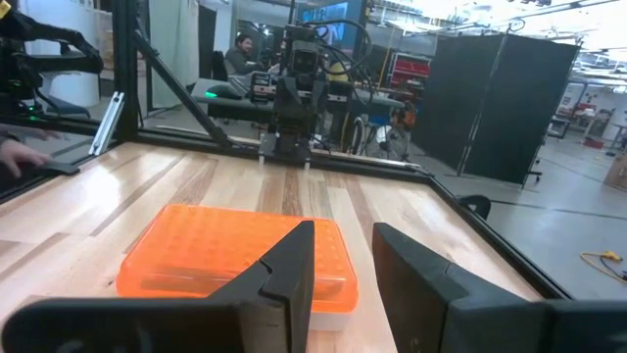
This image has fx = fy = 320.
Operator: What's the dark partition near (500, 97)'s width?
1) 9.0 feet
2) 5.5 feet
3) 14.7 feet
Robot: 2)
